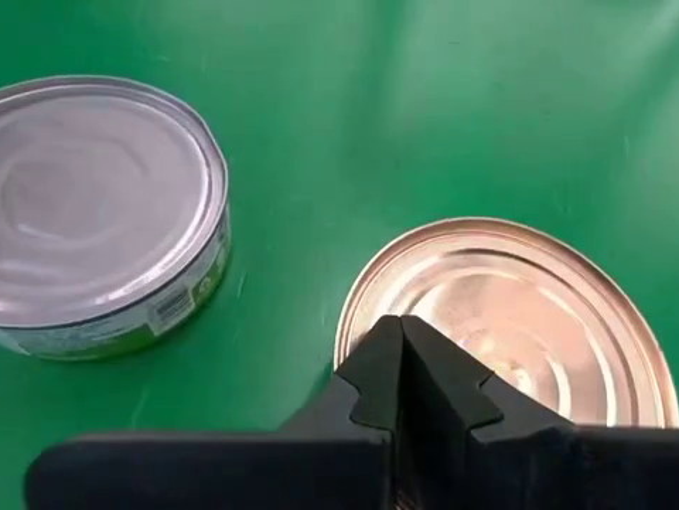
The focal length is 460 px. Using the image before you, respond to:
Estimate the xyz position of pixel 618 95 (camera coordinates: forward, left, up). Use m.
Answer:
(0.233, -0.147, 0.084)

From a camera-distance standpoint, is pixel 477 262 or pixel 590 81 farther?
pixel 590 81

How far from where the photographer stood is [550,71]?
234mm

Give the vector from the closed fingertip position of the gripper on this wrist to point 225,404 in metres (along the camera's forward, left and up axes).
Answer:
(0.026, 0.049, -0.023)

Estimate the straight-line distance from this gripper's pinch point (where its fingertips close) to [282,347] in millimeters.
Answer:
50

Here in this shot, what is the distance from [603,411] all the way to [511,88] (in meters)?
0.160

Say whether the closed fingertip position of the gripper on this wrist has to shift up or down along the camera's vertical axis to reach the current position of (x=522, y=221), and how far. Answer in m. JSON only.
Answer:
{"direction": "up", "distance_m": 0.034}

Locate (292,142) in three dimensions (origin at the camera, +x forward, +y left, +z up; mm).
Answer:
(188, 19, 46)

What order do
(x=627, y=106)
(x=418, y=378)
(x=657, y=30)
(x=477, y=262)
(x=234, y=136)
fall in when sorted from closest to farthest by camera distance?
1. (x=418, y=378)
2. (x=477, y=262)
3. (x=234, y=136)
4. (x=627, y=106)
5. (x=657, y=30)

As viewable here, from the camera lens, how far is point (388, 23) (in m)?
0.236

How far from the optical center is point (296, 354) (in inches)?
5.69

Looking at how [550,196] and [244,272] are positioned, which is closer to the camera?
[244,272]

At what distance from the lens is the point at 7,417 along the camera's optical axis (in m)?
0.127

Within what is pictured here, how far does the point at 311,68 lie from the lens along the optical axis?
0.693 feet

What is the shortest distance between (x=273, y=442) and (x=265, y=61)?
0.204 m

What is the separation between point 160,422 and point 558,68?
0.804 ft

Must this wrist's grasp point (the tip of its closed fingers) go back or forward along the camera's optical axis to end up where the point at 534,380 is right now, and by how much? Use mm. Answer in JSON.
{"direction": "forward", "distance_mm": 22}

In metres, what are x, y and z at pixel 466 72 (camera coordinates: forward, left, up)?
(0.224, -0.063, 0.090)

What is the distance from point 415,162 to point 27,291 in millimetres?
140

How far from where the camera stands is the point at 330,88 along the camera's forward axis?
0.206 metres

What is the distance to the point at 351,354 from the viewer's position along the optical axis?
82 mm

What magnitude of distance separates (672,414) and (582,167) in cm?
11.6

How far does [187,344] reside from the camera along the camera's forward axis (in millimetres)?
142

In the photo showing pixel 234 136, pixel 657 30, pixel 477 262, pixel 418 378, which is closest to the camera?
pixel 418 378

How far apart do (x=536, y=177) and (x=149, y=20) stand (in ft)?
0.617

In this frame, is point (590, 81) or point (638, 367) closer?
point (638, 367)

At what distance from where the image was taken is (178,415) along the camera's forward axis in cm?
13.2
